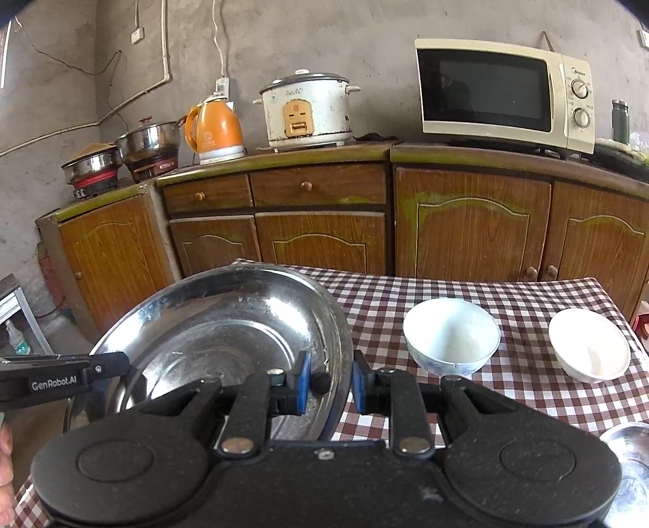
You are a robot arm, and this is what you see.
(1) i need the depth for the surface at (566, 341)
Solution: That's 0.341 m.
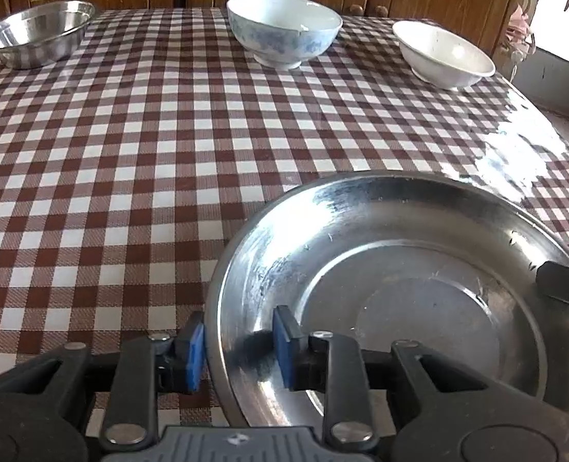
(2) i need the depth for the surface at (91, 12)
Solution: That's 0.385 m.
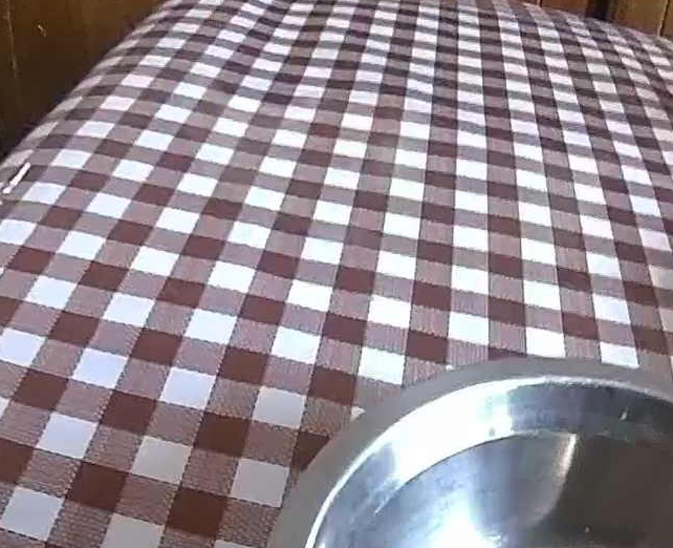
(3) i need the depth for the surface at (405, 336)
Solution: That's 0.287 m.
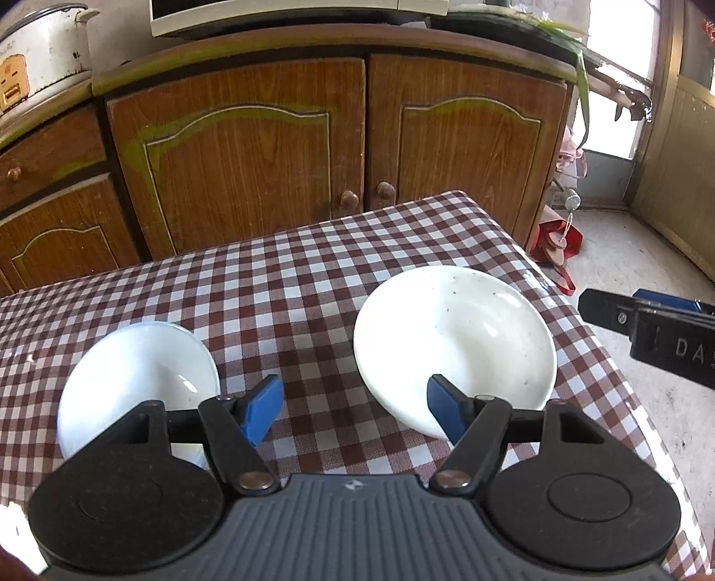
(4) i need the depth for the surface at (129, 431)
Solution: That's 0.072 m.
